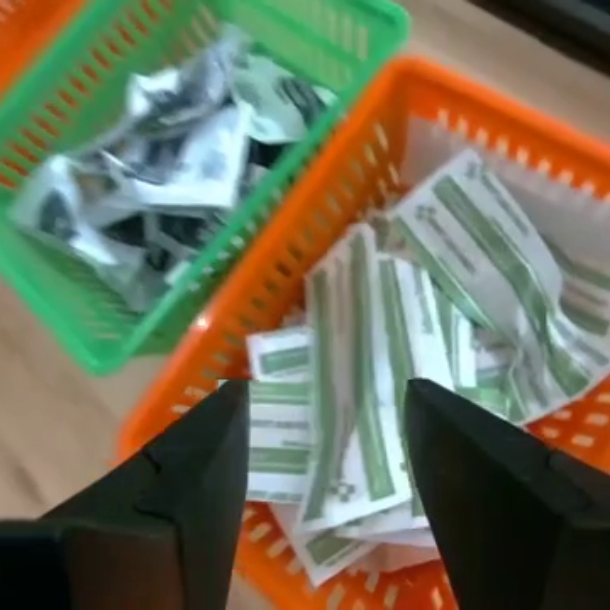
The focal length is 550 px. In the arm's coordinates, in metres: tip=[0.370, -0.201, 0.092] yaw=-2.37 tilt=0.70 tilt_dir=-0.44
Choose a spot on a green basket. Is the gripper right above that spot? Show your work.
Green basket: at (331, 39)
Where the gripper would land: (367, 417)
Offset right in the image ≈ -0.010 m
Offset up in the image ≈ 0.141 m
Image right, in the arm's axes = (cos(yaw), sin(yaw)) = (cos(-2.37), sin(-2.37)) = (-0.717, -0.697)
Image up, in the arm's axes = (-sin(yaw), cos(yaw)) = (0.697, -0.717)
Move = offset right × image right + offset up × image up = -0.010 × (-0.717, -0.697) + 0.141 × (0.697, -0.717) = (0.105, -0.094) m
Target = tip + move = (0.370, -0.201) + (0.105, -0.094) = (0.475, -0.295) m
Distance to move = √(0.105² + (-0.094)²) = 0.141 m
Lined up (within 0.02 m)? 0.141 ≥ 0.02, so no
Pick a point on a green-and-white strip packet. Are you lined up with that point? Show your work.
Green-and-white strip packet: at (282, 441)
Where the gripper would land: (367, 417)
Offset right in the image ≈ -0.025 m
Offset up in the image ≈ -0.006 m
Image right, in the arm's axes = (cos(yaw), sin(yaw)) = (cos(-2.37), sin(-2.37)) = (-0.717, -0.697)
Image up, in the arm's axes = (-sin(yaw), cos(yaw)) = (0.697, -0.717)
Move = offset right × image right + offset up × image up = -0.025 × (-0.717, -0.697) + (-0.006) × (0.697, -0.717) = (0.014, 0.022) m
Target = tip + move = (0.370, -0.201) + (0.014, 0.022) = (0.384, -0.179) m
Distance to move = √(0.014² + 0.022²) = 0.026 m
Lined up (within 0.02 m)? 0.026 ≥ 0.02, so no
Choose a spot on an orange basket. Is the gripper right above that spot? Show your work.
Orange basket: at (598, 426)
Where the gripper would land: (367, 417)
Offset right in the image ≈ 0.059 m
Offset up in the image ≈ -0.003 m
Image right, in the arm's axes = (cos(yaw), sin(yaw)) = (cos(-2.37), sin(-2.37)) = (-0.717, -0.697)
Image up, in the arm's axes = (-sin(yaw), cos(yaw)) = (0.697, -0.717)
Move = offset right × image right + offset up × image up = 0.059 × (-0.717, -0.697) + (-0.003) × (0.697, -0.717) = (-0.044, -0.039) m
Target = tip + move = (0.370, -0.201) + (-0.044, -0.039) = (0.326, -0.240) m
Distance to move = √((-0.044)² + (-0.039)²) = 0.059 m
Lined up (within 0.02 m)? 0.059 ≥ 0.02, so no
